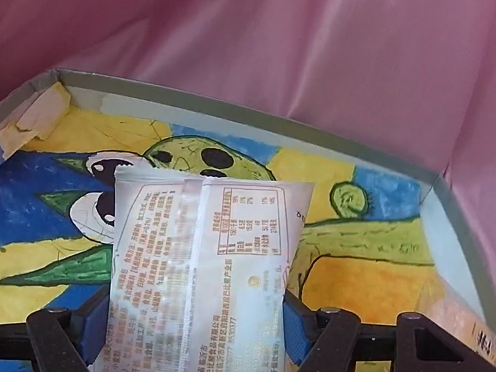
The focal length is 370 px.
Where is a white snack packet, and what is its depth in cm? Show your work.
Location: (202, 250)
Edge pixels: (111, 282), (282, 301)
Span in pixels = √((282 - 111)² + (301 - 282)²) = 172 px
Actual span ≈ 6.3 cm
Depth = focal length · actual span / span in pixels = 370 · 6.3 / 172 = 13.6 cm
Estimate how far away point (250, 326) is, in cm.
12.3
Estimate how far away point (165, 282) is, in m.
0.133
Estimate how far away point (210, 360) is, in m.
0.119
